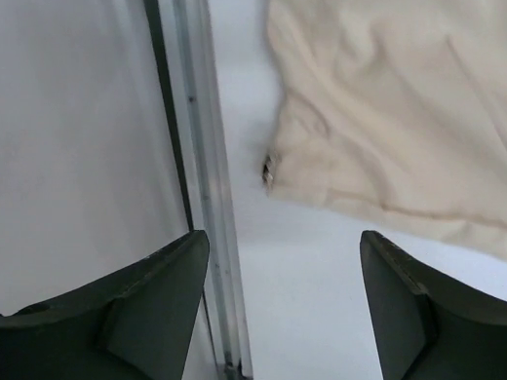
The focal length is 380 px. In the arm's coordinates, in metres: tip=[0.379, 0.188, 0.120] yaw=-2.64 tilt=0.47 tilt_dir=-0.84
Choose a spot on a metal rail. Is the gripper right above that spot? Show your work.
Metal rail: at (199, 153)
Going straight down, the gripper lands at: (305, 154)
Gap right in the picture ≈ -0.081 m
Gap up in the picture ≈ -0.010 m
Picture right, in the arm's axes = (cos(yaw), sin(yaw)) = (cos(-2.64), sin(-2.64)) = (-0.877, -0.481)
Picture up, in the arm's axes = (-sin(yaw), cos(yaw)) = (0.481, -0.877)
Move = gap right * picture right + gap up * picture up = -0.081 * (-0.877, -0.481) + (-0.010) * (0.481, -0.877) = (0.066, 0.048) m
Target = tip + move = (0.379, 0.188) + (0.066, 0.048) = (0.445, 0.236) m
Length of the move = sqrt(0.066^2 + 0.048^2) = 0.082 m
Lined up (within 0.02 m)? 0.082 >= 0.02, so no
